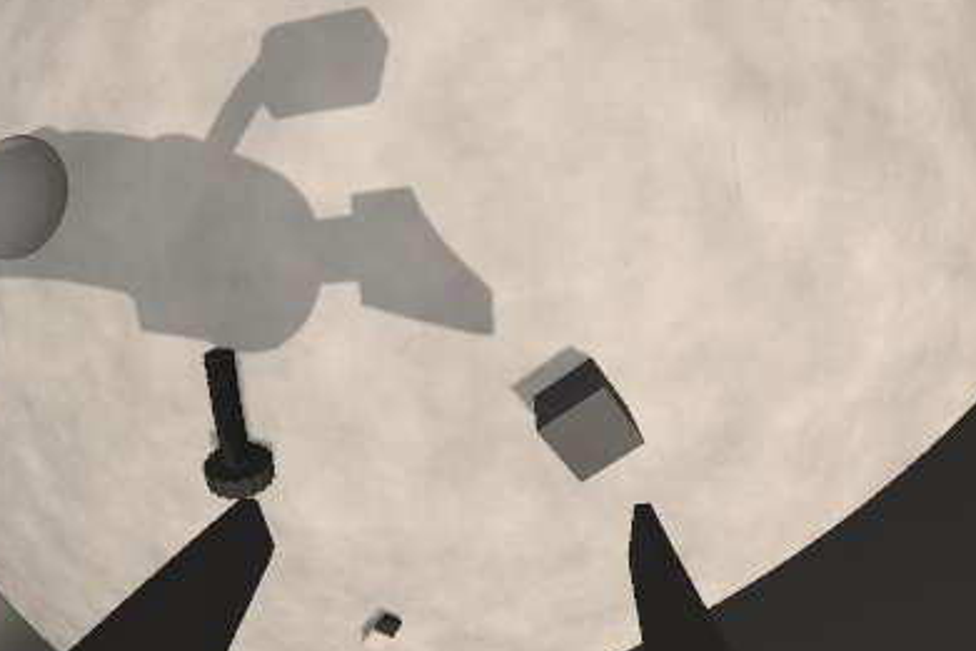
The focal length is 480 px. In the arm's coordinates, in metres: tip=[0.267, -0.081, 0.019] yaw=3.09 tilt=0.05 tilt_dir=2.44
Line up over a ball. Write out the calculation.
Ball: pixel (31, 200)
Where the gripper would land: (469, 360)
Error right in the picture ~ -0.206 m
Error up in the picture ~ 0.112 m
Picture right, in the arm's axes = (cos(yaw), sin(yaw)) = (cos(3.09), sin(3.09)) = (-0.999, 0.052)
Picture up, in the arm's axes = (-sin(yaw), cos(yaw)) = (-0.052, -0.999)
Move = error right * picture right + error up * picture up = -0.206 * (-0.999, 0.052) + 0.112 * (-0.052, -0.999) = (0.200, -0.123) m
Goal = tip + move = (0.267, -0.081) + (0.200, -0.123) = (0.467, -0.204) m
Length of the move = sqrt(0.200**2 + (-0.123)**2) = 0.235 m
Lined up to begin with (within 0.02 m)? 0.235 >= 0.02, so no
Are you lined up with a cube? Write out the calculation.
Cube: pixel (585, 420)
Where the gripper would land: (469, 360)
Error right in the picture ~ 0.047 m
Error up in the picture ~ -0.015 m
Picture right, in the arm's axes = (cos(yaw), sin(yaw)) = (cos(3.09), sin(3.09)) = (-0.999, 0.052)
Picture up, in the arm's axes = (-sin(yaw), cos(yaw)) = (-0.052, -0.999)
Move = error right * picture right + error up * picture up = 0.047 * (-0.999, 0.052) + (-0.015) * (-0.052, -0.999) = (-0.046, 0.017) m
Goal = tip + move = (0.267, -0.081) + (-0.046, 0.017) = (0.221, -0.064) m
Length of the move = sqrt((-0.046)**2 + 0.017**2) = 0.049 m
Lined up (within 0.02 m)? 0.049 >= 0.02, so no
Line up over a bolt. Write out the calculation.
Bolt: pixel (235, 460)
Where the gripper would land: (469, 360)
Error right in the picture ~ -0.119 m
Error up in the picture ~ -0.035 m
Picture right, in the arm's axes = (cos(yaw), sin(yaw)) = (cos(3.09), sin(3.09)) = (-0.999, 0.052)
Picture up, in the arm's axes = (-sin(yaw), cos(yaw)) = (-0.052, -0.999)
Move = error right * picture right + error up * picture up = -0.119 * (-0.999, 0.052) + (-0.035) * (-0.052, -0.999) = (0.121, 0.029) m
Goal = tip + move = (0.267, -0.081) + (0.121, 0.029) = (0.388, -0.052) m
Length of the move = sqrt(0.121**2 + 0.029**2) = 0.124 m
Lined up to begin with (within 0.02 m)? 0.124 >= 0.02, so no
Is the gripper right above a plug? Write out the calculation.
Plug: pixel (380, 632)
Where the gripper would land: (469, 360)
Error right in the picture ~ -0.078 m
Error up in the picture ~ -0.184 m
Picture right, in the arm's axes = (cos(yaw), sin(yaw)) = (cos(3.09), sin(3.09)) = (-0.999, 0.052)
Picture up, in the arm's axes = (-sin(yaw), cos(yaw)) = (-0.052, -0.999)
Move = error right * picture right + error up * picture up = -0.078 * (-0.999, 0.052) + (-0.184) * (-0.052, -0.999) = (0.087, 0.180) m
Goal = tip + move = (0.267, -0.081) + (0.087, 0.180) = (0.354, 0.099) m
Length of the move = sqrt(0.087**2 + 0.180**2) = 0.200 m
Lined up (within 0.02 m)? 0.200 >= 0.02, so no
